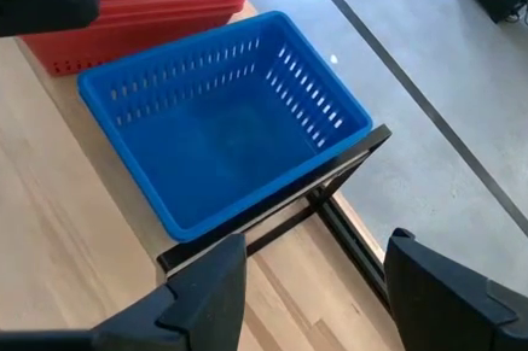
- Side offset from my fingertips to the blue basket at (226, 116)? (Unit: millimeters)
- About 58 mm to the left, I think.
